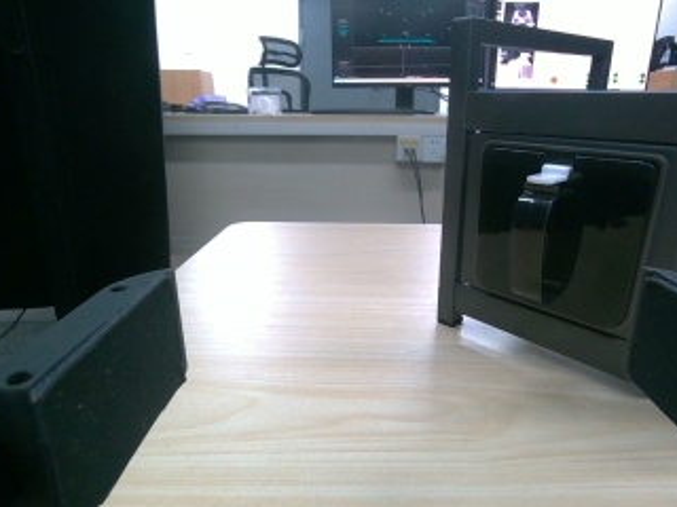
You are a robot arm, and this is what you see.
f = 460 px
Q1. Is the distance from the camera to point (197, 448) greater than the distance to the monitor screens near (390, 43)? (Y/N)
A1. N

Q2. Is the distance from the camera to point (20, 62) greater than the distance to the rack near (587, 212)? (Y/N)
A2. Y

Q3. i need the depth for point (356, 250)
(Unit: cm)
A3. 37.4 cm

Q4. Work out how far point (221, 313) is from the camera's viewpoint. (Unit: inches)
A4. 10.1 in

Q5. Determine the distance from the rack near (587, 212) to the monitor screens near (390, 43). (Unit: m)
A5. 1.865 m

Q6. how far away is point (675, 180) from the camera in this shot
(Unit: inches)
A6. 5.5 in

